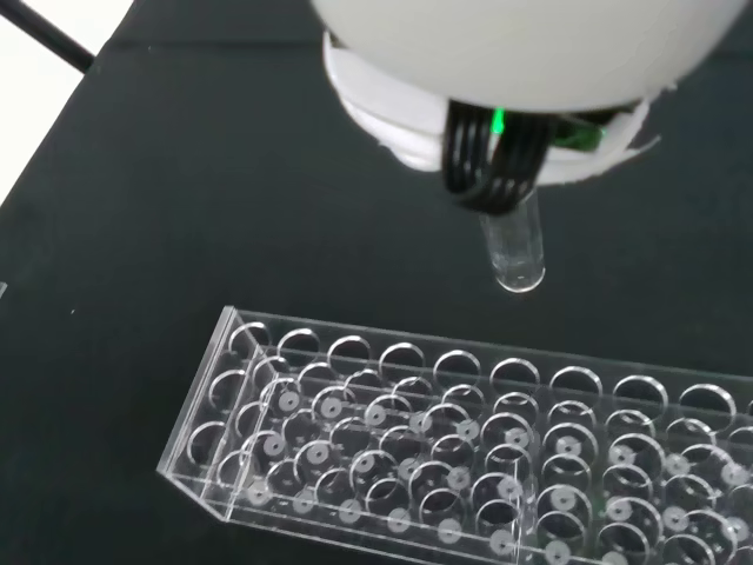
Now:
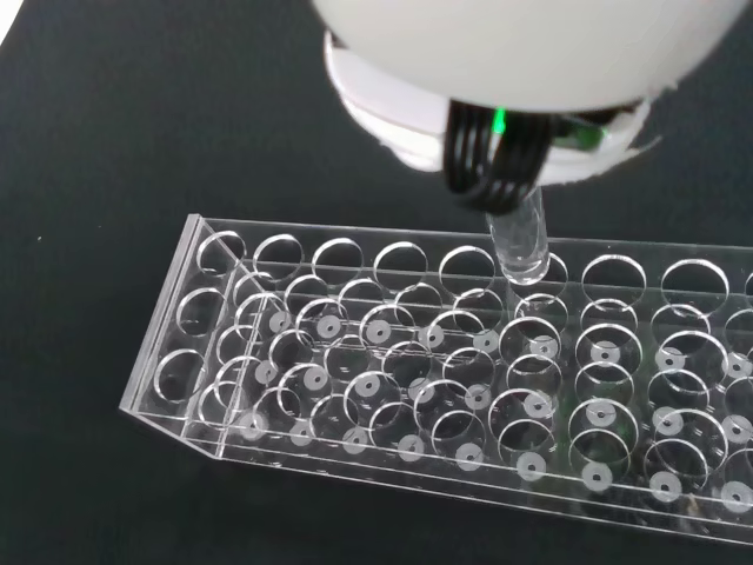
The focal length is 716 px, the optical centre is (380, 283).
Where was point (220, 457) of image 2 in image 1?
[228, 519]
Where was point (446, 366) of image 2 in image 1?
[434, 450]
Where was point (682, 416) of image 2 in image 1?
[631, 504]
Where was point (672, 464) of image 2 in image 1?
[620, 545]
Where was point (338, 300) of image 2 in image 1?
[344, 386]
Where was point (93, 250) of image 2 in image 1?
[124, 325]
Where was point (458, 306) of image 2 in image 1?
[446, 399]
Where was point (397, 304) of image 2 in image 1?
[395, 393]
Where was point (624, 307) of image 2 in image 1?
[583, 410]
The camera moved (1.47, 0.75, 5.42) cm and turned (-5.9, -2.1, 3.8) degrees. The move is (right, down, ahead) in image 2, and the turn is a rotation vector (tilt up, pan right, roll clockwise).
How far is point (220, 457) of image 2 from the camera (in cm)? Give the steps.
Match in image 1: (228, 519)
Lens distortion: small
Without the rotation = (228, 519) rotated by (5.9, 2.1, -3.8) degrees = (272, 447)
Disparity in x = 272 - 220 = 52 px
Pixels from centre = 272 - 380 = -108 px
Depth = (focal length * move right - pixels from centre * move ahead) / disparity = (716 * 1.47 - (-108) * 5.42) / 52 = (1052.52 - (-585.36)) / 52 = 1637.88 / 52 = 31.5 cm
